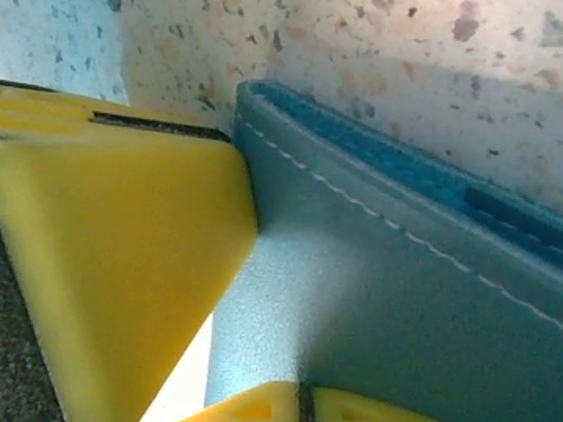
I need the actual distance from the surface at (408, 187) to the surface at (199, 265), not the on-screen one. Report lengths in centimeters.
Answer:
2.8
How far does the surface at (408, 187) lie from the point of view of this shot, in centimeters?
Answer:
6.8
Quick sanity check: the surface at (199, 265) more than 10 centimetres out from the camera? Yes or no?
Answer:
No
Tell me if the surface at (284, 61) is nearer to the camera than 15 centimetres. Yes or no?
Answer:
Yes
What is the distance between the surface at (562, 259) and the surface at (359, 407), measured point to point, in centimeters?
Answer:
3.3
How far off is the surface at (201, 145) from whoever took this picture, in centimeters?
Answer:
7.6
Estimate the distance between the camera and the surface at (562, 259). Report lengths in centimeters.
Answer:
6.2
